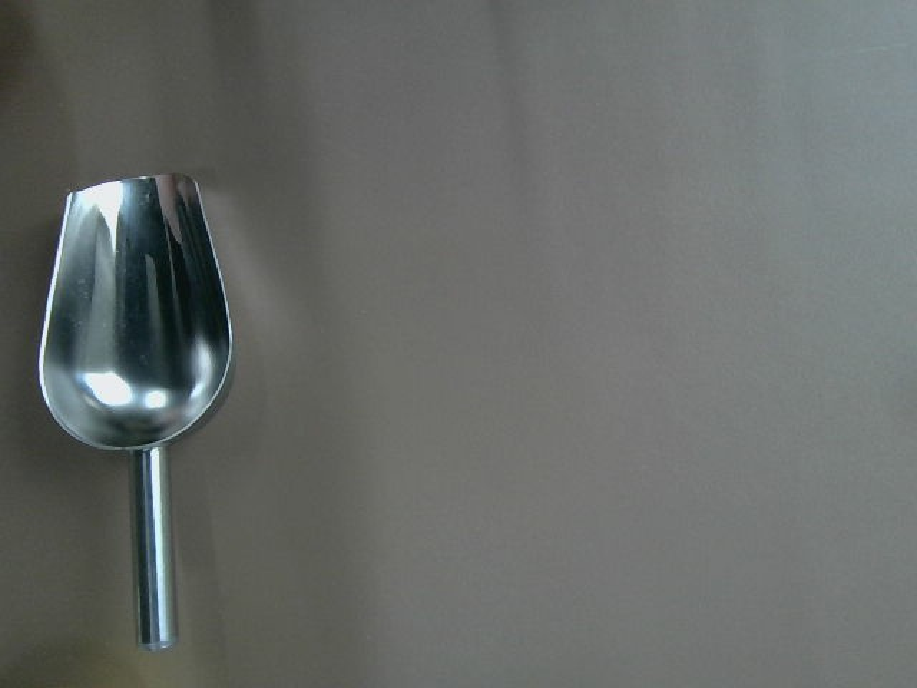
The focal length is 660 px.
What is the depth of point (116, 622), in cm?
36.9
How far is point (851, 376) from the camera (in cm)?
35.7
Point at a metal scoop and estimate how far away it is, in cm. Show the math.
Location: (138, 336)
Edges: (43, 394), (202, 418)
Size in pixels = √((202 − 43)² + (418 − 394)²) = 161 px
Real size ≈ 7.7 cm
Depth = focal length × real size ÷ size in pixels = 660 × 7.7 ÷ 161 = 31.6 cm
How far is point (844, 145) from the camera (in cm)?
35.5
